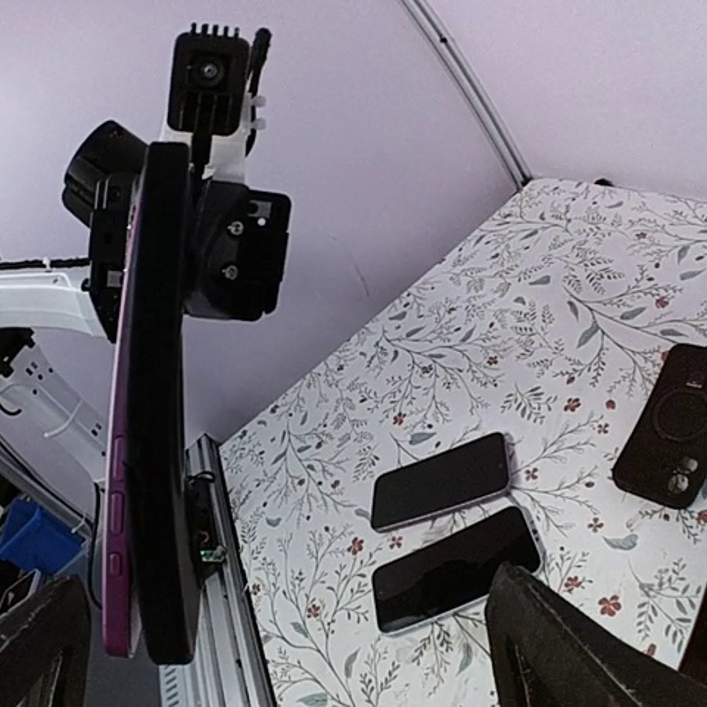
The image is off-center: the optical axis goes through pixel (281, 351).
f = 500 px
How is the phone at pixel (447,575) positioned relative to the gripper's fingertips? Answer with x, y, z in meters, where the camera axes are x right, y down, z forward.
(0.135, 0.131, 0.276)
